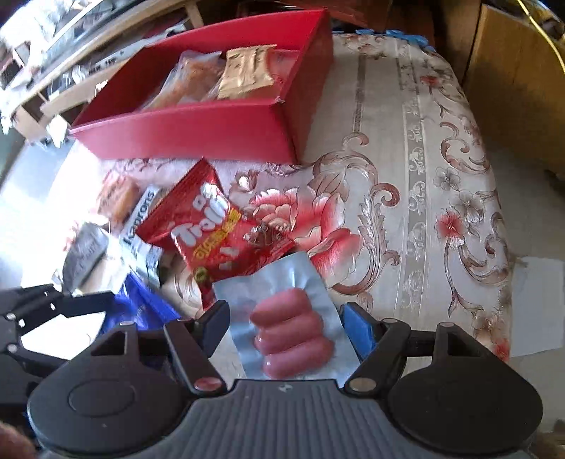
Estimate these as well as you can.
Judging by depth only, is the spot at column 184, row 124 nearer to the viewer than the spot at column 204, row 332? No.
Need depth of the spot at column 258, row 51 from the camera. About 0.202 m.
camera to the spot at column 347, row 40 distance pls Somewhere near 0.249 m.
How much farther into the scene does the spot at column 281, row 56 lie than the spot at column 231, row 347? 0.041 m farther.
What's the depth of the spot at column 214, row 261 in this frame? About 0.167 m.
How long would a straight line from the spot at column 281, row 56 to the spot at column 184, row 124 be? My estimate is 0.120 m.
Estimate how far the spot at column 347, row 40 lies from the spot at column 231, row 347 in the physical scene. Roughly 0.355 m in a straight line.
